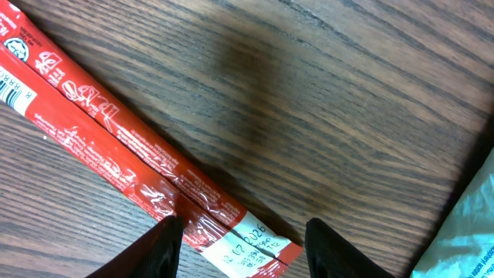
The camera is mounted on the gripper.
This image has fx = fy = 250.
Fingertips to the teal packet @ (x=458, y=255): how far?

80 mm from the fingertips.

